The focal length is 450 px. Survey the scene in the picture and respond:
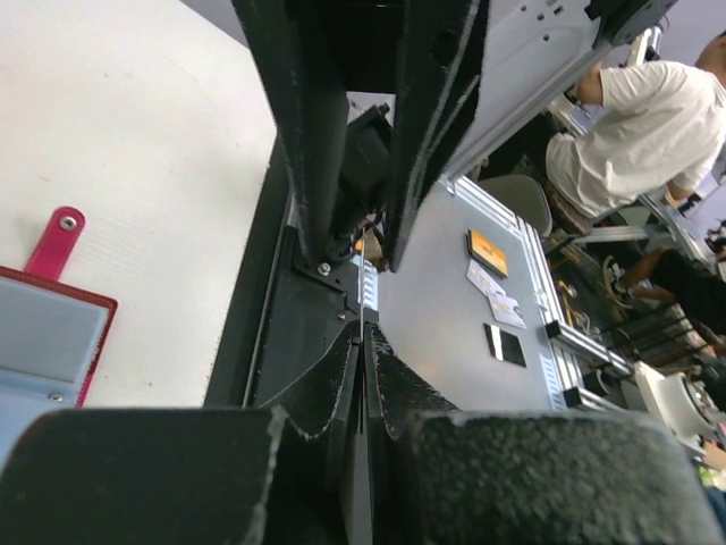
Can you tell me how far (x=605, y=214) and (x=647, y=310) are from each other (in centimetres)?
218.6

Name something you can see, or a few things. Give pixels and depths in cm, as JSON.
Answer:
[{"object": "card", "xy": [363, 375], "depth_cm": 9.9}]

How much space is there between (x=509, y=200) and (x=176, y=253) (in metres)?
1.055

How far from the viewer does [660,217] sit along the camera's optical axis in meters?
2.805

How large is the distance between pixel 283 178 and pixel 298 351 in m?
0.228

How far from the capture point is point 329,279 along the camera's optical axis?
1.604 ft

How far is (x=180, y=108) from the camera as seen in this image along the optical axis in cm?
48.6

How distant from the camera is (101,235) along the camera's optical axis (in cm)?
35.4

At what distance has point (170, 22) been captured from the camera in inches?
21.69

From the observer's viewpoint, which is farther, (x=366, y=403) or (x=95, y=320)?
(x=95, y=320)

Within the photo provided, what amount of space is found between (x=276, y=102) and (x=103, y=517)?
14.4 cm

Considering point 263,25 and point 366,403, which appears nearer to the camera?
point 366,403

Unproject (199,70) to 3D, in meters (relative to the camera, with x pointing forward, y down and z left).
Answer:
(0.539, -0.254, 0.203)

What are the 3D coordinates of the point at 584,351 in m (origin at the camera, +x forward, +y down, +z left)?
(0.828, 0.134, -0.410)

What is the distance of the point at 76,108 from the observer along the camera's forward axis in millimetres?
399

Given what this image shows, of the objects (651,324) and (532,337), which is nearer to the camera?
(532,337)

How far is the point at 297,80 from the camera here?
146 millimetres

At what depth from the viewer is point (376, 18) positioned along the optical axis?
157 millimetres
